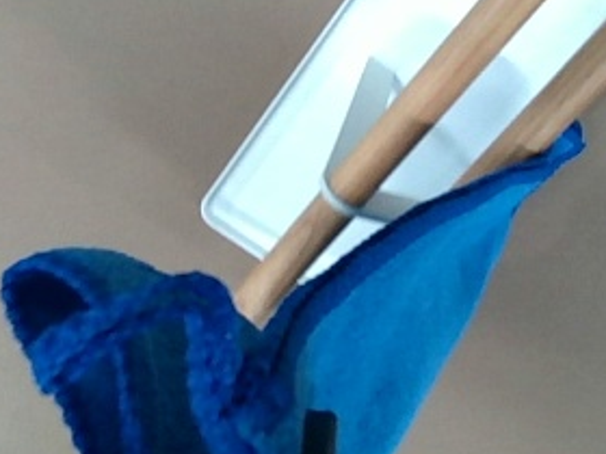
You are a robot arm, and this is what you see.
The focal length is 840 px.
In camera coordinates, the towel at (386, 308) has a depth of 19 centimetres.
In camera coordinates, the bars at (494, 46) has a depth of 25 centimetres.
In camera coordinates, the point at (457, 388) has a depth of 47 centimetres.
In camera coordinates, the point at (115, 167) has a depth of 44 centimetres.
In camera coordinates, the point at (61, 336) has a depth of 14 centimetres.
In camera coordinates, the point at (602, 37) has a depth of 26 centimetres.
